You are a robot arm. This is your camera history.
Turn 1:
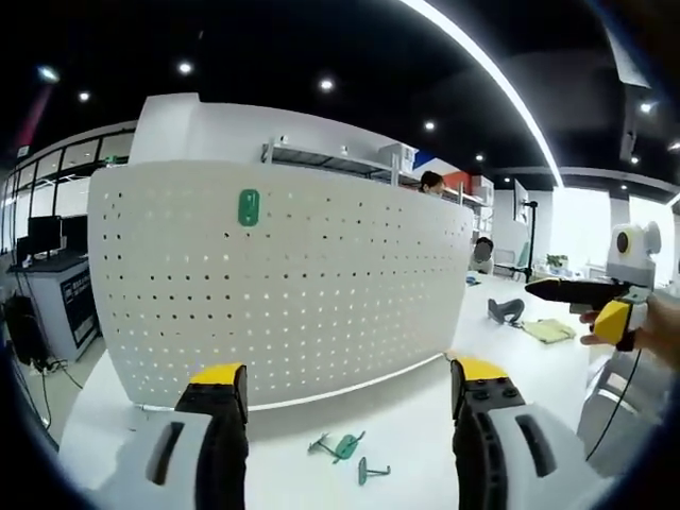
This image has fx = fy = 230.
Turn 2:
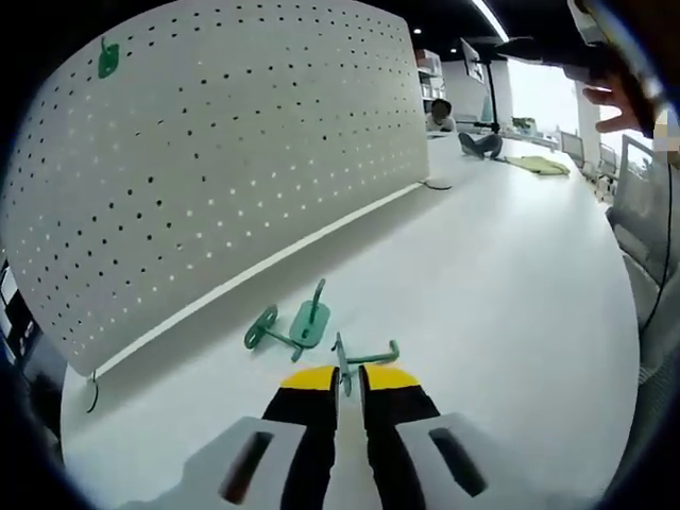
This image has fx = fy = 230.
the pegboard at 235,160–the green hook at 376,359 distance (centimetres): 22.4
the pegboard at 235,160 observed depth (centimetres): 19.6
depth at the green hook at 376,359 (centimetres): 14.2
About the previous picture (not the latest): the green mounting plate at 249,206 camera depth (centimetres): 24.6
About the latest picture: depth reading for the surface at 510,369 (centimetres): 10.8
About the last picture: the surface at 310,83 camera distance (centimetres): 20.7
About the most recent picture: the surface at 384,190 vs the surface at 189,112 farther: surface at 384,190
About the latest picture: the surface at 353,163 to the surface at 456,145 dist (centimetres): 86.4
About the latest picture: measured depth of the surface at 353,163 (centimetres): 29.6
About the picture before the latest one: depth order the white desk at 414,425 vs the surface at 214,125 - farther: surface at 214,125
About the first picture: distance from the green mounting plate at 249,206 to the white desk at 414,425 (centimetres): 40.5
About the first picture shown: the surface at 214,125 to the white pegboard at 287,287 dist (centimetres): 278.8
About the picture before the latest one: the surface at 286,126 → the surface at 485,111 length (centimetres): 275.8
